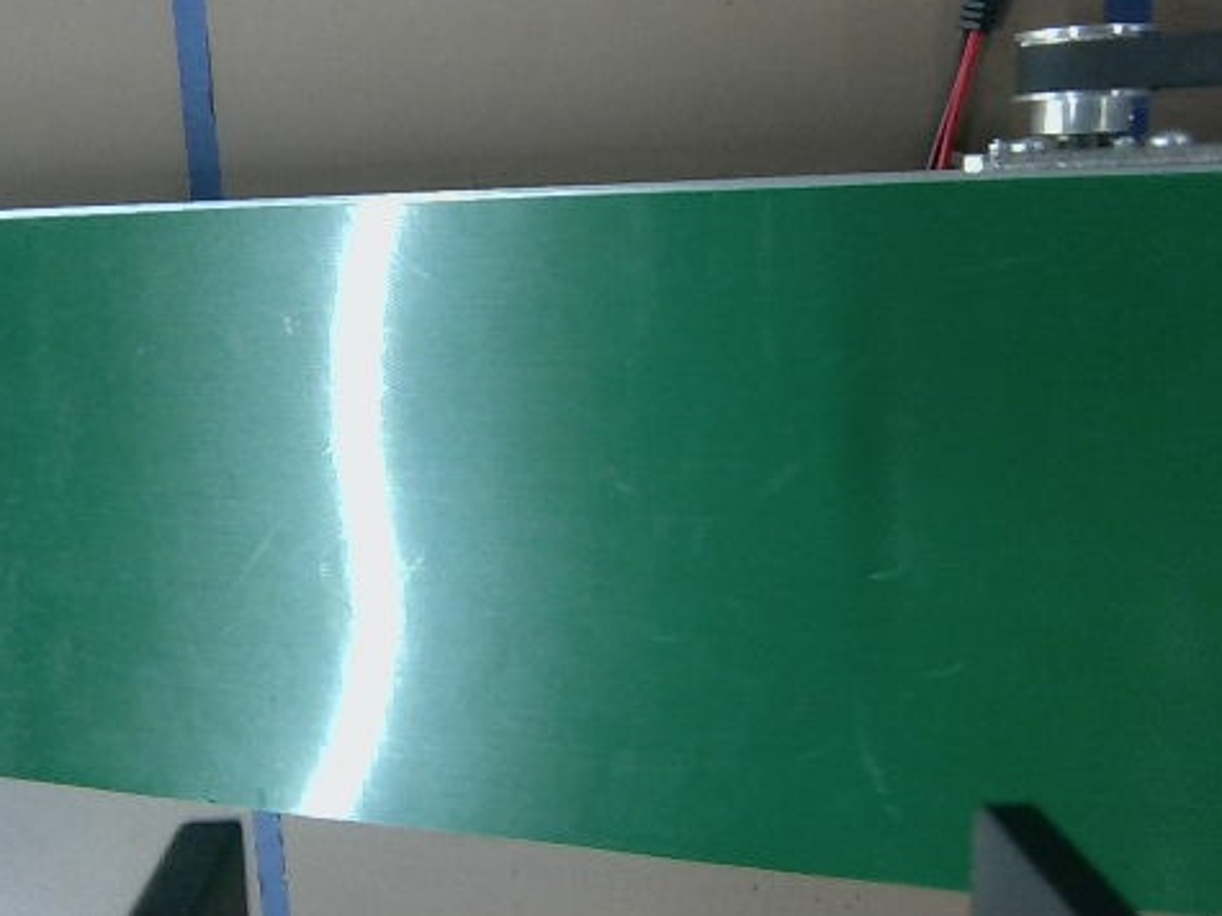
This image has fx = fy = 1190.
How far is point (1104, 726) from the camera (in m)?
0.23
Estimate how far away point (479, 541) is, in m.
0.27
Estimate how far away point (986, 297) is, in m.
0.23
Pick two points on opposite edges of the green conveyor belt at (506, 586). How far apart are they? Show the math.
Actual span ≈ 14.5 cm
Endpoints: (506, 199), (506, 834)
Apparent span = 834 − 199 = 635 px
